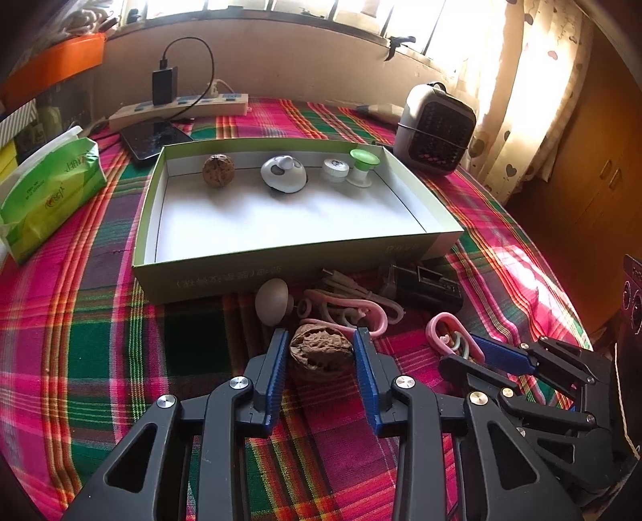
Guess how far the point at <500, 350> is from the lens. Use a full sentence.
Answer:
Seen from the camera, the point at <500, 350> lies at a depth of 124 millimetres.
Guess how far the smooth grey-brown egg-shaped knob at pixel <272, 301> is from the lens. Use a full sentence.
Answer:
Seen from the camera, the smooth grey-brown egg-shaped knob at pixel <272, 301> lies at a depth of 123 millimetres.
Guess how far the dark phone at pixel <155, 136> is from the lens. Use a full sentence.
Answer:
Seen from the camera, the dark phone at pixel <155, 136> lies at a depth of 227 millimetres.
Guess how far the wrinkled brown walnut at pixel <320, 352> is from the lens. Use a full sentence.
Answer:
Seen from the camera, the wrinkled brown walnut at pixel <320, 352> lies at a depth of 102 millimetres.
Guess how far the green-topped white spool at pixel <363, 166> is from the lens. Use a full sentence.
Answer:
Seen from the camera, the green-topped white spool at pixel <363, 166> lies at a depth of 234 millimetres.
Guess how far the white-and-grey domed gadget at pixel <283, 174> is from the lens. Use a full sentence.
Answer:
Seen from the camera, the white-and-grey domed gadget at pixel <283, 174> lies at a depth of 203 millimetres.
